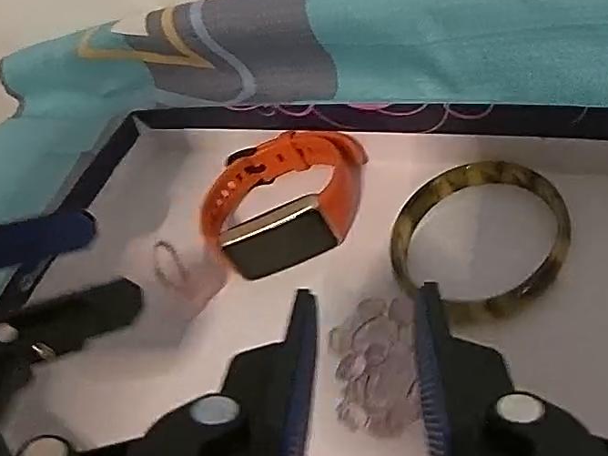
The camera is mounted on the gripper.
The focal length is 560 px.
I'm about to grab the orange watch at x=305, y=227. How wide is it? 2.8 inches
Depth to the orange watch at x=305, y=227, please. 7.8 inches
